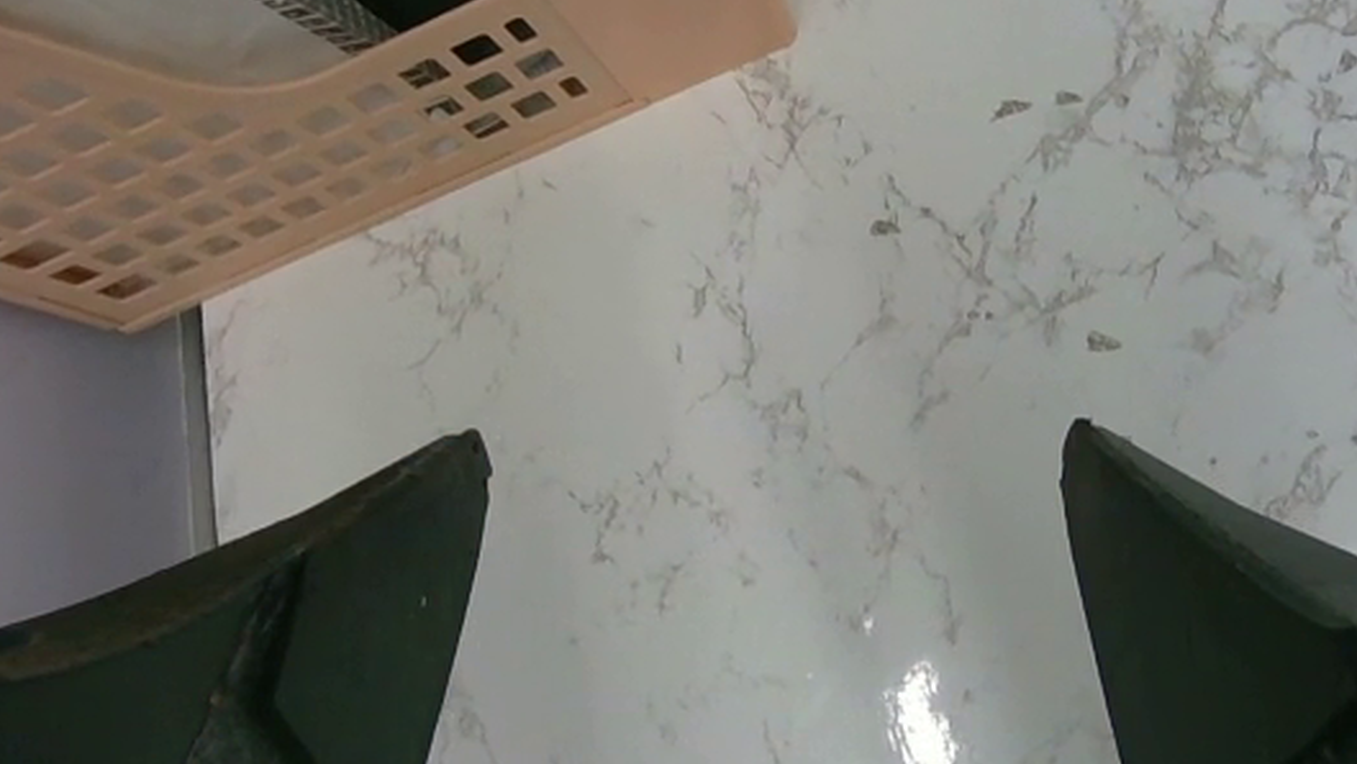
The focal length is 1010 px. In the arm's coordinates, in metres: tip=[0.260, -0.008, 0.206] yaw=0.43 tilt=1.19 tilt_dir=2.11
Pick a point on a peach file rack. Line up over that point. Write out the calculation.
Peach file rack: pixel (119, 193)
Spot straight below the gripper: (938, 552)
Offset right in the image: about -0.272 m
Offset up in the image: about 0.125 m
Image right, in the arm's axes = (cos(yaw), sin(yaw)) = (cos(0.43), sin(0.43)) = (0.909, 0.417)
Image up, in the arm's axes = (-sin(yaw), cos(yaw)) = (-0.417, 0.909)
Move = offset right * image right + offset up * image up = -0.272 * (0.909, 0.417) + 0.125 * (-0.417, 0.909) = (-0.299, 0.000) m
Goal = tip + move = (0.260, -0.008) + (-0.299, 0.000) = (-0.039, -0.008) m
Distance to move = sqrt((-0.299)^2 + 0.000^2) = 0.299 m
Lined up already (within 0.02 m)? 0.299 >= 0.02, so no
